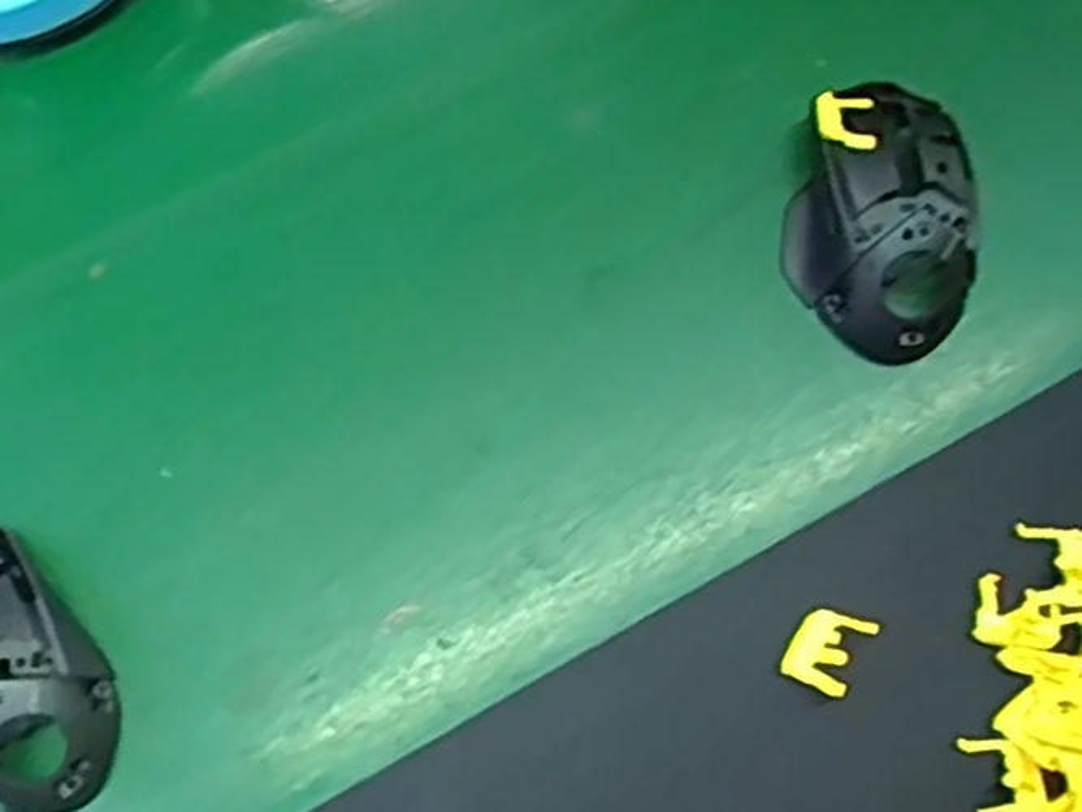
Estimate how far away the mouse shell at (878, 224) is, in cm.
45.8
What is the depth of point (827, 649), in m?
0.40
